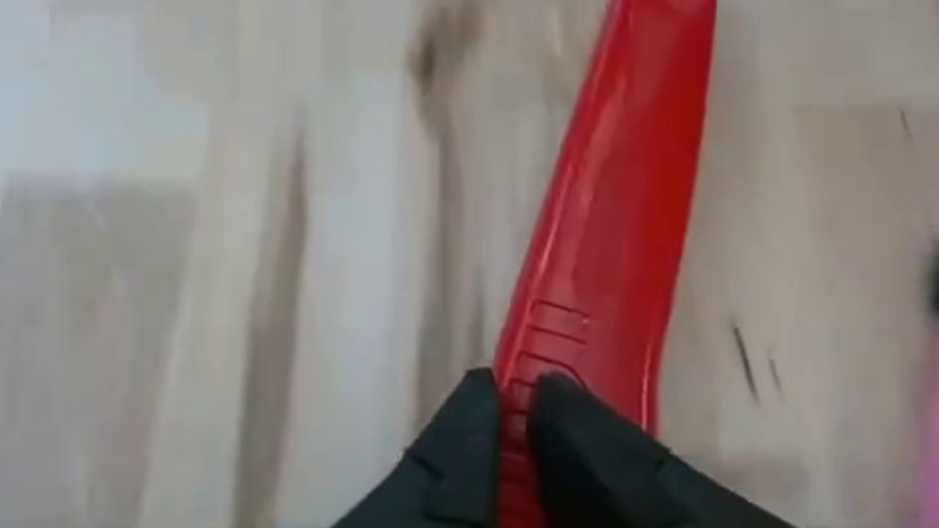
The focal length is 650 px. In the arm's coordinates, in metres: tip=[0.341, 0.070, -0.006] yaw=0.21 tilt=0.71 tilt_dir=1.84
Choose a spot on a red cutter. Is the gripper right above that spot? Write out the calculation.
Red cutter: pixel (592, 300)
Where the gripper would land: (518, 421)
Error right in the image ≈ 0.013 m
Error up in the image ≈ 0.020 m
Image right, in the arm's axes = (cos(yaw), sin(yaw)) = (cos(0.21), sin(0.21)) = (0.978, 0.208)
Image up, in the arm's axes = (-sin(yaw), cos(yaw)) = (-0.208, 0.978)
Move = error right · image right + error up · image up = 0.013 · (0.978, 0.208) + 0.020 · (-0.208, 0.978) = (0.009, 0.022) m
New position = tip + move = (0.341, 0.070) + (0.009, 0.022) = (0.350, 0.092) m
Distance to move = √(0.009² + 0.022²) = 0.024 m
Lined up (within 0.02 m)? 0.024 ≥ 0.02, so no
